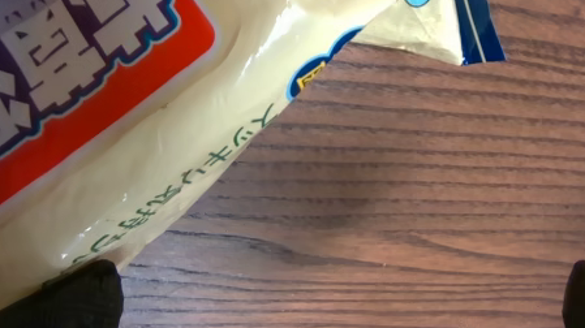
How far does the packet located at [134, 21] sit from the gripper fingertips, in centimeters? 6.7
